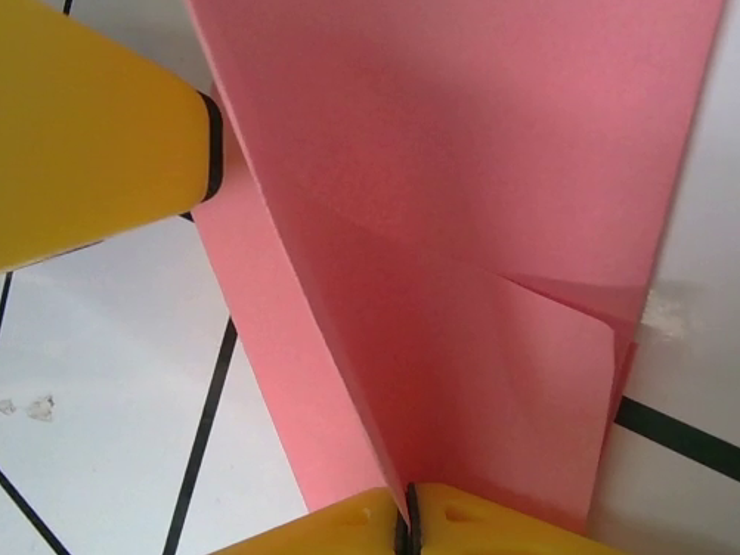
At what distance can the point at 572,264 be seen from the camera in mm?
82

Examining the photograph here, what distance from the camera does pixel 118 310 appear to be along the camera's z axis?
0.148 m

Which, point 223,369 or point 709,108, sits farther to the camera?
point 223,369

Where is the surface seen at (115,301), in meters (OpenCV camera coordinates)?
(-0.064, 0.006, 0.149)

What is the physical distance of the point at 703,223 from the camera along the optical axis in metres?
0.073

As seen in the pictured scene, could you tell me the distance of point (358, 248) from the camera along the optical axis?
4.04 inches

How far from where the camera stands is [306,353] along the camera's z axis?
11.0cm

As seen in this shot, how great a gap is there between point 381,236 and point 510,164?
0.081 ft

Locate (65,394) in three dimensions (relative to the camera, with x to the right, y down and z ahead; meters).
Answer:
(-0.083, 0.032, 0.160)

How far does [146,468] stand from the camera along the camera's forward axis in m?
0.138

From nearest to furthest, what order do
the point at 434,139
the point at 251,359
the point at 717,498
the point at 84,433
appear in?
the point at 717,498 → the point at 434,139 → the point at 251,359 → the point at 84,433

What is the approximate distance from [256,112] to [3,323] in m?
0.122

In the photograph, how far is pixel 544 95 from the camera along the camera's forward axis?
8.5 centimetres

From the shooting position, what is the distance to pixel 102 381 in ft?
0.494

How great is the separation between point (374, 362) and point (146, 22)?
0.351ft

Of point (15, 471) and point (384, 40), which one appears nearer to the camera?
point (384, 40)

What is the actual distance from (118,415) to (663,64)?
138mm

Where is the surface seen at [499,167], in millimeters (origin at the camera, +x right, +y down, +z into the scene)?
(20, -17, 89)

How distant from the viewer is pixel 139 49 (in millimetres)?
149

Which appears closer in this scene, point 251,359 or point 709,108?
point 709,108

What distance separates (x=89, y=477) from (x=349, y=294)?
0.319 feet

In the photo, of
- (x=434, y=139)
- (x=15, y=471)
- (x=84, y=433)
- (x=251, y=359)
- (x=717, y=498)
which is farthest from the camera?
(x=15, y=471)

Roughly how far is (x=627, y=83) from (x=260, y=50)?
70mm
